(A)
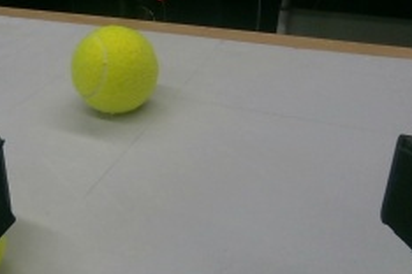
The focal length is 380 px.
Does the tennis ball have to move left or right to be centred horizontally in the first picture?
right

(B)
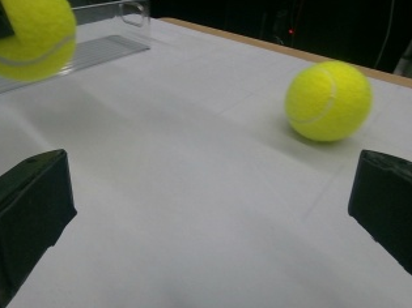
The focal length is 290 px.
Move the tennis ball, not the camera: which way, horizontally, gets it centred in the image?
left

